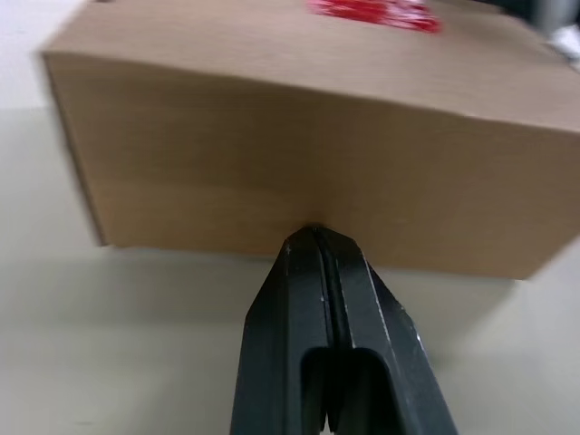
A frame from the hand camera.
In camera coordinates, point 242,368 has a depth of 6cm.
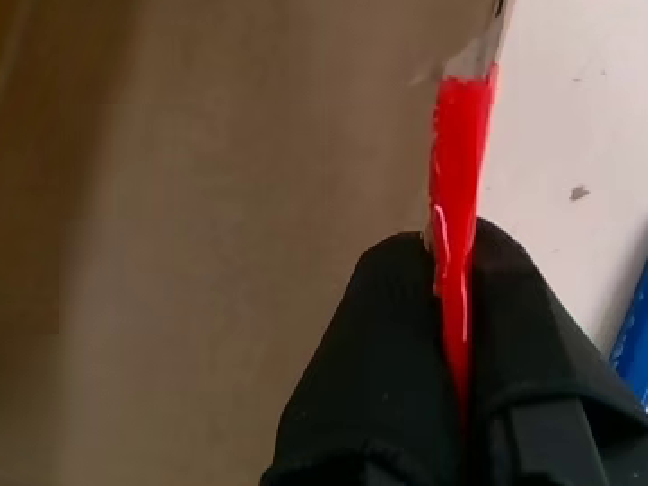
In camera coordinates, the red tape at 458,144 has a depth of 7cm.
